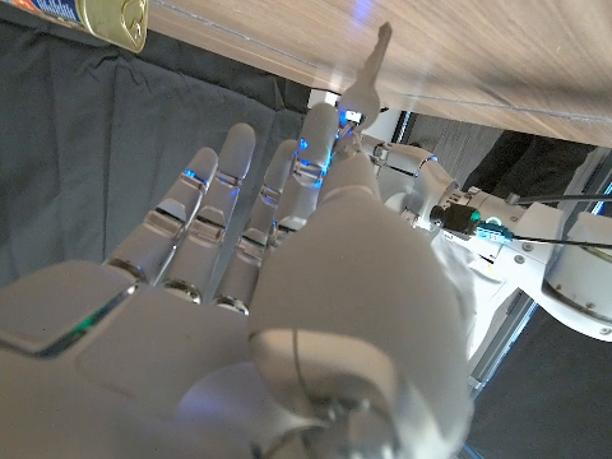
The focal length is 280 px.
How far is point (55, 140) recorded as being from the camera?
0.52m

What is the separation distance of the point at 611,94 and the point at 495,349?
5.348ft

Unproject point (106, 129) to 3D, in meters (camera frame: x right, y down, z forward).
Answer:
(-0.427, -0.197, 0.567)

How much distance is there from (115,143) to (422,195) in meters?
0.62

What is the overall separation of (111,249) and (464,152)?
186.4 centimetres

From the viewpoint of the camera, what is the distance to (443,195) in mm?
334

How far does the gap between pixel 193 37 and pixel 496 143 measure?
3.164ft

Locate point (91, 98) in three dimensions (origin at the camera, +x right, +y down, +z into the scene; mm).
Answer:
(-432, -243, 532)

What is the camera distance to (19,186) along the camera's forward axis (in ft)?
1.67

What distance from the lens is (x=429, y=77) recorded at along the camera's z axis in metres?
0.34

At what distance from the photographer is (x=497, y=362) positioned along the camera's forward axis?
153.3 centimetres

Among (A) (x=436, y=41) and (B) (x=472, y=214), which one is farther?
(B) (x=472, y=214)

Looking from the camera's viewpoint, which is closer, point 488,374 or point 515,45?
point 515,45

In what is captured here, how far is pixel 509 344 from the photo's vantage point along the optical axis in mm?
1513

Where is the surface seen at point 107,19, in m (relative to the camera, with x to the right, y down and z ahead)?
(-0.158, -0.154, 0.213)

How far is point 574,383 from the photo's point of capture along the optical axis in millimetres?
1362

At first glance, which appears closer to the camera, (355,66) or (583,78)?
(583,78)

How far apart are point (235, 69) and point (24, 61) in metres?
0.41

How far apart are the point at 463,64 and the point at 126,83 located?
0.61m

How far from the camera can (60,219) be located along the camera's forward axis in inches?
22.66

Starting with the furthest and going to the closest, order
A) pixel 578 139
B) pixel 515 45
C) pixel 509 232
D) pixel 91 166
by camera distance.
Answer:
pixel 91 166 > pixel 578 139 > pixel 509 232 > pixel 515 45

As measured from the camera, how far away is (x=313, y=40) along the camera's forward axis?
1.019ft

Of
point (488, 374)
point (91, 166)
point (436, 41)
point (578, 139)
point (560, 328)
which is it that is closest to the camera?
point (436, 41)
